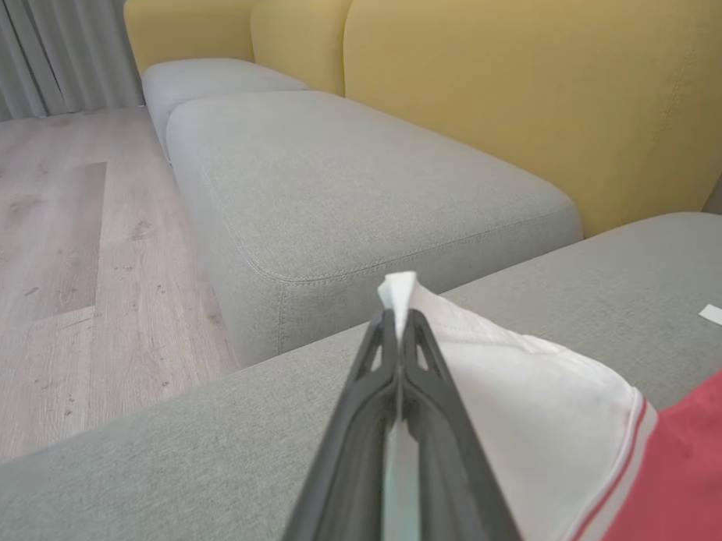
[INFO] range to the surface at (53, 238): 48.4 in
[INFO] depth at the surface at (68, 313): 36.2 in
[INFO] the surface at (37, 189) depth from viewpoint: 62.1 in
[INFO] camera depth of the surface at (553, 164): 27.1 in
